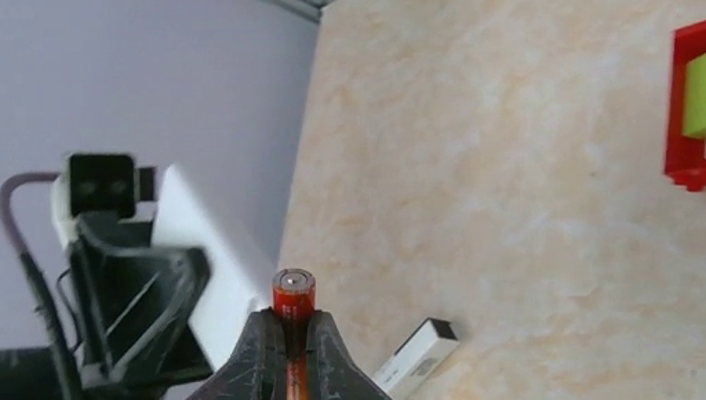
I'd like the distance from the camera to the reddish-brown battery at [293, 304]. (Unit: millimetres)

133 mm

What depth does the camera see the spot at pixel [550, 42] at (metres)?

0.522 m

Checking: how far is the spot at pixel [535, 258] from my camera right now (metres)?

0.476 m

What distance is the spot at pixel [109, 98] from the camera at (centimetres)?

75.2 cm

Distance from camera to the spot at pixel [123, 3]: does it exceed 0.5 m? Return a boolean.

True

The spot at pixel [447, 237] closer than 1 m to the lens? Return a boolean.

True

